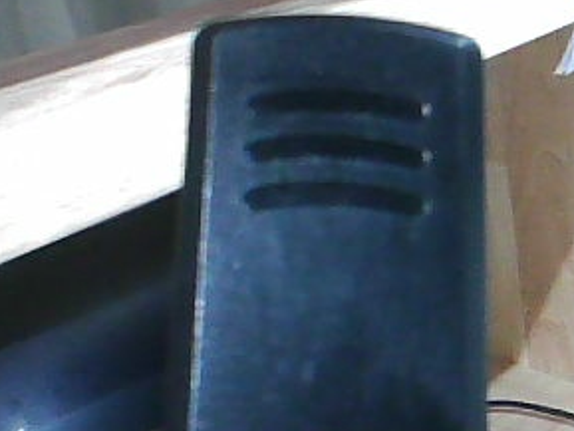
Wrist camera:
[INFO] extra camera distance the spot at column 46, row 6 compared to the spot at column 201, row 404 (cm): 63.7
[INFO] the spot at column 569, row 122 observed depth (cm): 70.6
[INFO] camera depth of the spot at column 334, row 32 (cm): 9.8
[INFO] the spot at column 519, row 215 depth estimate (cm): 77.9
